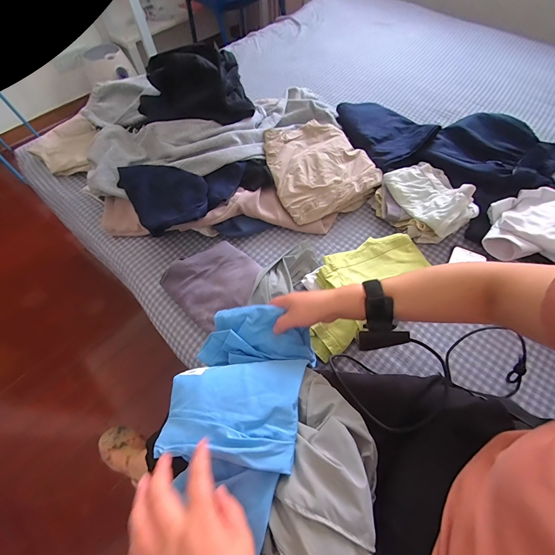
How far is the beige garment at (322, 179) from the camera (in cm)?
76.8
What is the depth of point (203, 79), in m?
0.647
